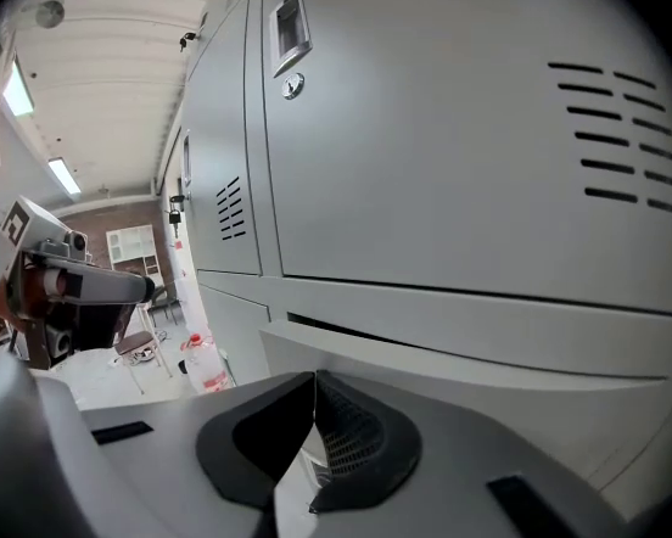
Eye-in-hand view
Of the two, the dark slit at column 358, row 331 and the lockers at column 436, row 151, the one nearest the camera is the lockers.
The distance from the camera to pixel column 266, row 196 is fourteen centimetres.
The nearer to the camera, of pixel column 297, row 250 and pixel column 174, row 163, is pixel column 297, row 250.
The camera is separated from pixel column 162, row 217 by two hundred seventy-seven centimetres.
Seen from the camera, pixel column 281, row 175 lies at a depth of twelve centimetres.
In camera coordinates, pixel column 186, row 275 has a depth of one hundred thirteen centimetres.
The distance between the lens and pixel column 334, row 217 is eleven centimetres.
